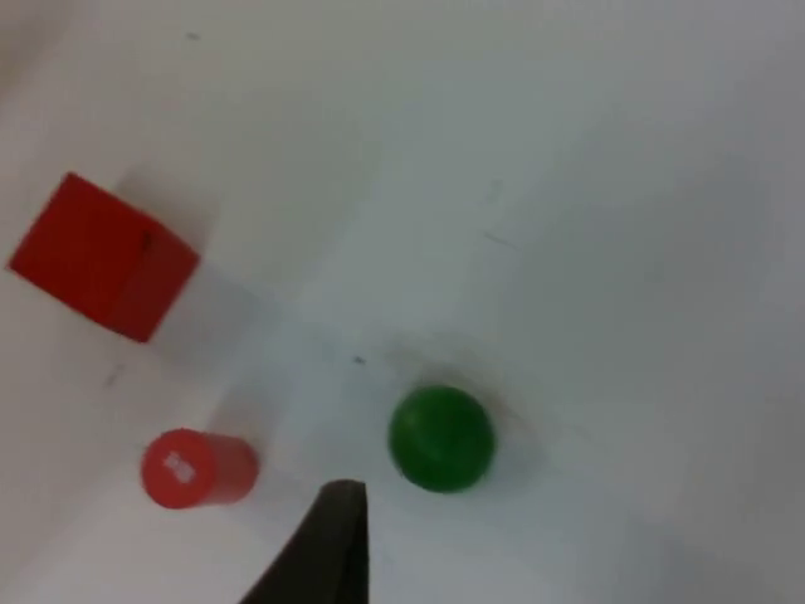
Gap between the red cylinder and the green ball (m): 0.060
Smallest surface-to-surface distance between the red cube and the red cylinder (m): 0.058
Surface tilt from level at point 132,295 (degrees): 89
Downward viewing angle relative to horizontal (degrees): 74
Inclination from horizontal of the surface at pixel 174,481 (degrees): 4
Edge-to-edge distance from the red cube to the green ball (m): 0.118
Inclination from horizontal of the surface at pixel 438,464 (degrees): 38
